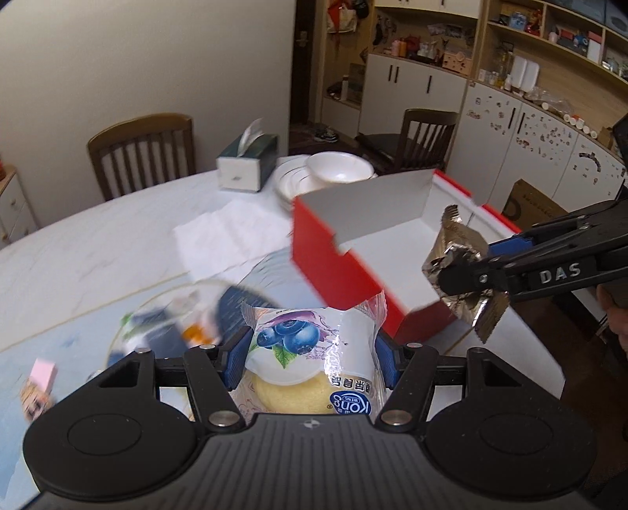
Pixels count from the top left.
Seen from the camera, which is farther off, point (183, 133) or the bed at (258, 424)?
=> not in frame
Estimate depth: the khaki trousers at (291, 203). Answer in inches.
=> not in this picture
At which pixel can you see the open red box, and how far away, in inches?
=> (314, 255), 14.1in
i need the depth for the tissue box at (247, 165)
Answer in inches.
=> around 20.5in
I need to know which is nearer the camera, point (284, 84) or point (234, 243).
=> point (234, 243)
